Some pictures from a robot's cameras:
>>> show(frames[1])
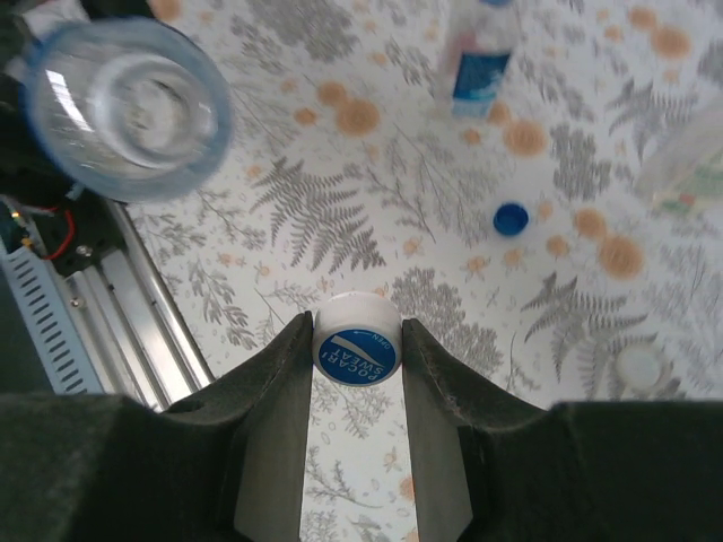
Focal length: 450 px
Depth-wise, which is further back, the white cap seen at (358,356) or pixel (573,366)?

pixel (573,366)

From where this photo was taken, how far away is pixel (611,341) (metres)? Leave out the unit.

0.387

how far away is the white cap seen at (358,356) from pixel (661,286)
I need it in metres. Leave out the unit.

0.374

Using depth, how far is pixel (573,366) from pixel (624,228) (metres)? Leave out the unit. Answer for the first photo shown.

0.141

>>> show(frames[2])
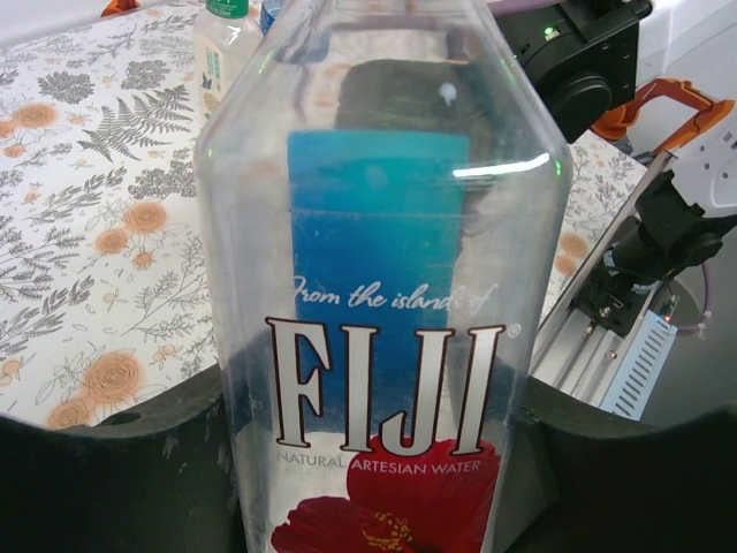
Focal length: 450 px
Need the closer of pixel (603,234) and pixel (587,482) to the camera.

pixel (587,482)

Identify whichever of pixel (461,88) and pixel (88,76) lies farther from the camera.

pixel (88,76)

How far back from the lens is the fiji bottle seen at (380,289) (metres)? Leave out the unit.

0.059

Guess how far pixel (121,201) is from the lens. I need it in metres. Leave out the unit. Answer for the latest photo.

0.470

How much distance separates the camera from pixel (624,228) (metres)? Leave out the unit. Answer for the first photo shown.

0.414

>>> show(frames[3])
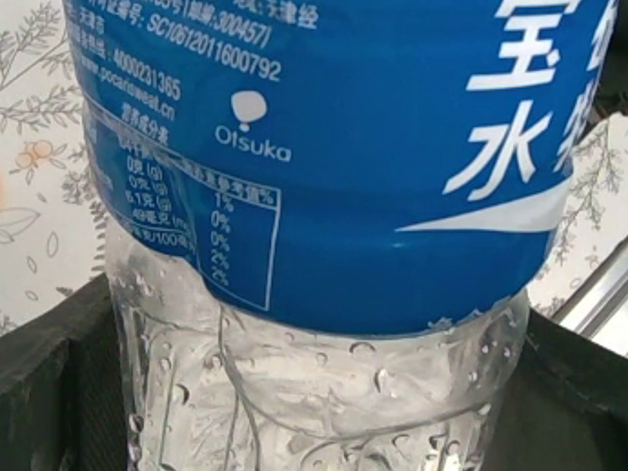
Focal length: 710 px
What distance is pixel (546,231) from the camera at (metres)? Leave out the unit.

0.082

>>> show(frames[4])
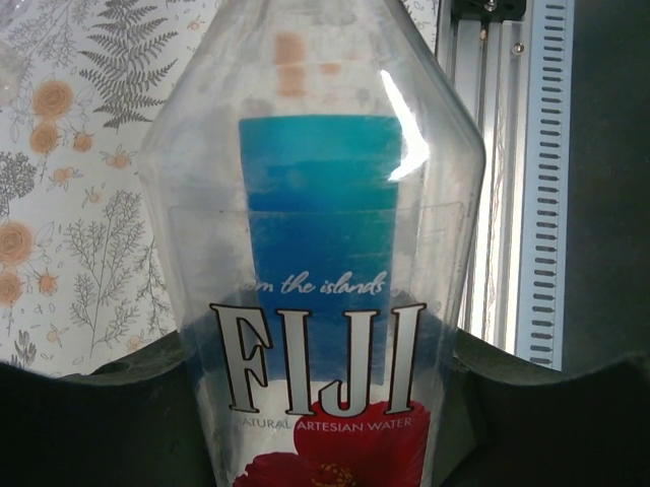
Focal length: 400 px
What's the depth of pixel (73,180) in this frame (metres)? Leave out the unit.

0.380

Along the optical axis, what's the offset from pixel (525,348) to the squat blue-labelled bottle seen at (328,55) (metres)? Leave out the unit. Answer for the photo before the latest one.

-0.038

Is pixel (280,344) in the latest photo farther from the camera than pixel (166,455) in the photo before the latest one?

No

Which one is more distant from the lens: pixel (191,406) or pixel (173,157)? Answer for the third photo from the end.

pixel (173,157)

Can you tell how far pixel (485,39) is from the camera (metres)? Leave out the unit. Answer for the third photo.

0.060

